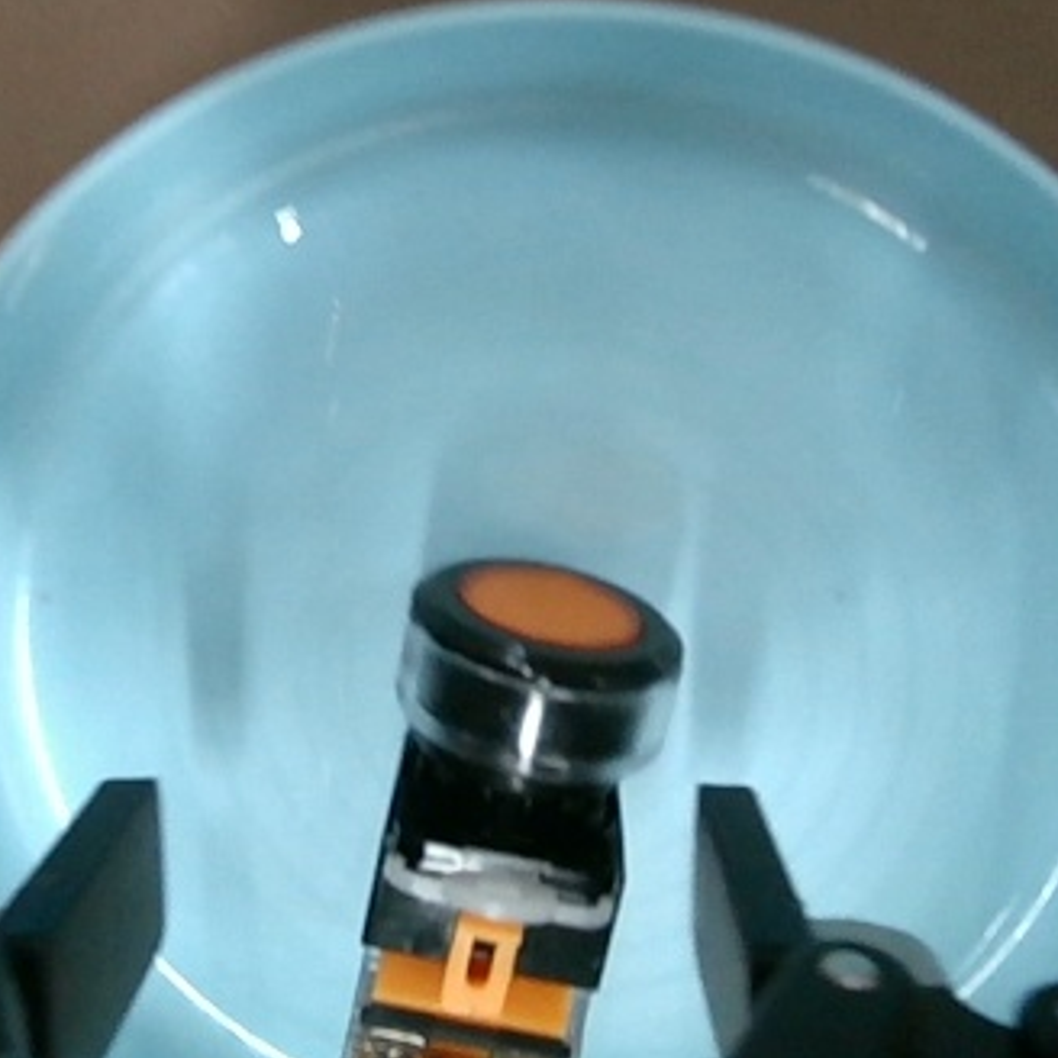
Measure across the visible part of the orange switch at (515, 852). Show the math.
Physical size ≈ 2.9 cm
Endpoints: (385, 824), (625, 876)
Size in the image = sqrt((625 - 385)^2 + (876 - 824)^2) = 246 px
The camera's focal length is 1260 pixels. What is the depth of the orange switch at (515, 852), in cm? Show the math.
Depth = focal length * physical size / size in the image = 1260 * 2.9 / 246 = 14.9 cm
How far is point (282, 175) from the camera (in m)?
0.159
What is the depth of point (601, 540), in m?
0.173
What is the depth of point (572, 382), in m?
0.169
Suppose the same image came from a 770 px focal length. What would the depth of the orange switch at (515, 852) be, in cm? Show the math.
Depth = focal length * physical size / size in the image = 770 * 2.9 / 246 = 9.1 cm
